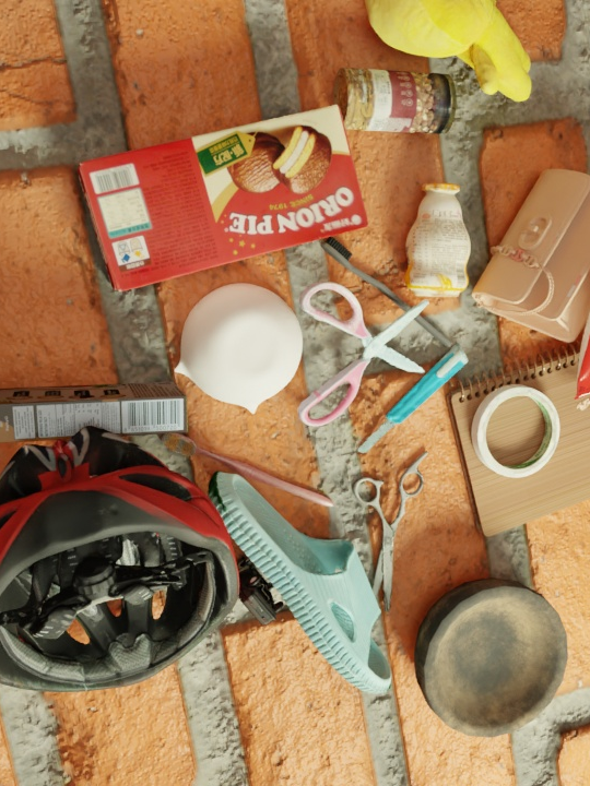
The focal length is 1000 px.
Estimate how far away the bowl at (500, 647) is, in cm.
104.1
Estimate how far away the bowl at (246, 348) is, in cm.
92.6
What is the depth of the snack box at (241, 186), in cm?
89.7
